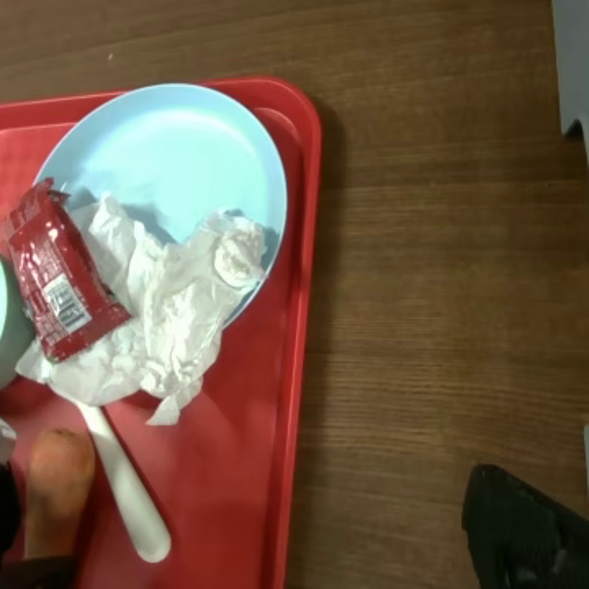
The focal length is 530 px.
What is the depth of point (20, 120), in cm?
40.7
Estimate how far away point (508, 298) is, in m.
0.276
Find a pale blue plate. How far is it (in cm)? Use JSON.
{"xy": [170, 149], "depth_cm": 35.8}
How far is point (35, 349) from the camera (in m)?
0.322
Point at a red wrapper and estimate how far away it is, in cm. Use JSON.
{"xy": [76, 311], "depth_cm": 31.0}
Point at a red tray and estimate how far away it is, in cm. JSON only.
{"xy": [215, 460], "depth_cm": 30.3}
